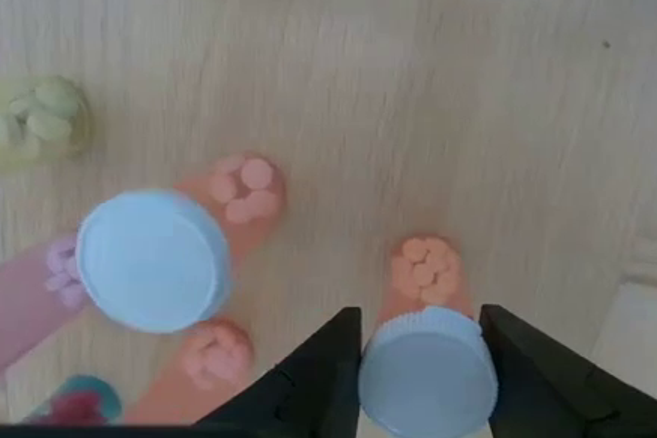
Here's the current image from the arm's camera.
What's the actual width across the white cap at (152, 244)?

Roughly 2.8 cm.

